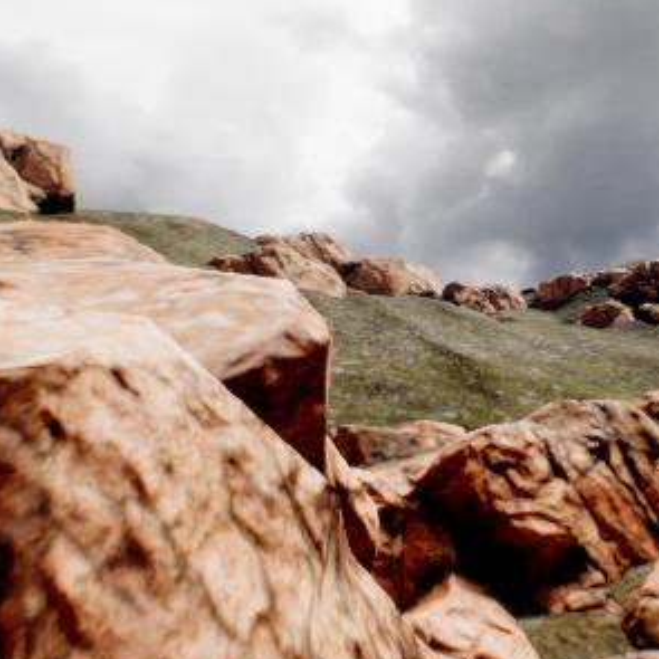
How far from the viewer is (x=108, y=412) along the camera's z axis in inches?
337

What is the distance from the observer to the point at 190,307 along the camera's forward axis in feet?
52.8

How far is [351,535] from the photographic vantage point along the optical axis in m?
17.8

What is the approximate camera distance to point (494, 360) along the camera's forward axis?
67.8m

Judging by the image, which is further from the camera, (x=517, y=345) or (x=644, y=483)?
(x=517, y=345)

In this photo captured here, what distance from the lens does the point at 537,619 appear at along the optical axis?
27987 mm

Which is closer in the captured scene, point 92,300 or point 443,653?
point 92,300

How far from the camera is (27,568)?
7296 millimetres

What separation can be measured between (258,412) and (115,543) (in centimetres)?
674

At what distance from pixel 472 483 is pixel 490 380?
99.6ft

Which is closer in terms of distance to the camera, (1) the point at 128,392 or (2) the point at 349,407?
(1) the point at 128,392

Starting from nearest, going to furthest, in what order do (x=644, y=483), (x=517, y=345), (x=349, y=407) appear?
(x=644, y=483) → (x=349, y=407) → (x=517, y=345)

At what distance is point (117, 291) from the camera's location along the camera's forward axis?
17212 mm

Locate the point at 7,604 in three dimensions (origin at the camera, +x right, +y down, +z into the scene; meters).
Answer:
(-2.71, 2.41, 7.13)

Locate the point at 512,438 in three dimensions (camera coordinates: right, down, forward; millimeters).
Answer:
(8949, 5346, 33667)

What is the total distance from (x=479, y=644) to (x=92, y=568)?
70.0ft

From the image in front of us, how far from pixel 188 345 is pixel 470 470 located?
67.9 ft

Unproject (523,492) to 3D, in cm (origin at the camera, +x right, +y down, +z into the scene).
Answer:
(901, 753, 3196)

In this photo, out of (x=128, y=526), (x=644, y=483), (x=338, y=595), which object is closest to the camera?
(x=128, y=526)

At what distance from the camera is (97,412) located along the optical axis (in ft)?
27.7

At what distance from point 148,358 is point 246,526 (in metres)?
2.48

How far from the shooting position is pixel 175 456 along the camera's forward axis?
9.06 m

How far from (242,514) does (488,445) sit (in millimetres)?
25064
